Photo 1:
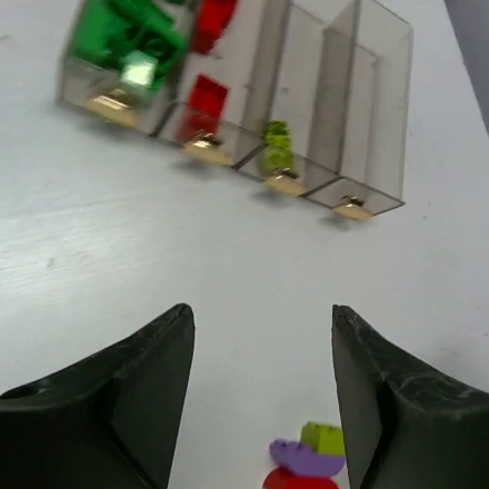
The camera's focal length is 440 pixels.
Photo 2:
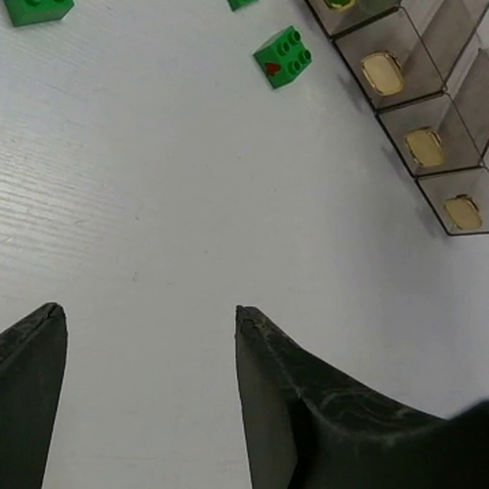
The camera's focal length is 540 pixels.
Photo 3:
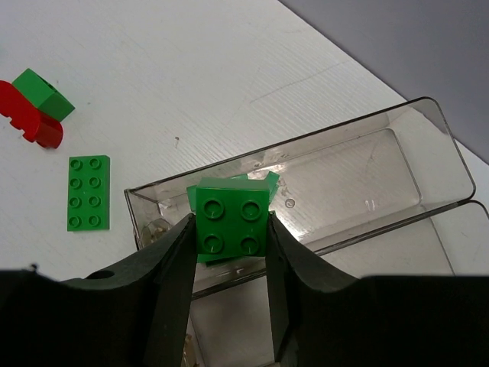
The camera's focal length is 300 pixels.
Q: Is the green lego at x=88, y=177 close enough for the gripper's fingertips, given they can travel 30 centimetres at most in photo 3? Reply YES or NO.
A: YES
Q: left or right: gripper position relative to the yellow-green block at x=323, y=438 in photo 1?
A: left
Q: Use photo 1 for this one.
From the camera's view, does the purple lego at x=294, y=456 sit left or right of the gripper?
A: right
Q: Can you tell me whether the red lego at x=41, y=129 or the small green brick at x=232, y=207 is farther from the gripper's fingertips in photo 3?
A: red lego
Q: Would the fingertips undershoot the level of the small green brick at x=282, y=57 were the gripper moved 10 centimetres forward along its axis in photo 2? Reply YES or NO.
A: YES
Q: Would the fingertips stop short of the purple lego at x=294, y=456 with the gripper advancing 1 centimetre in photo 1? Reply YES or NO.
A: YES
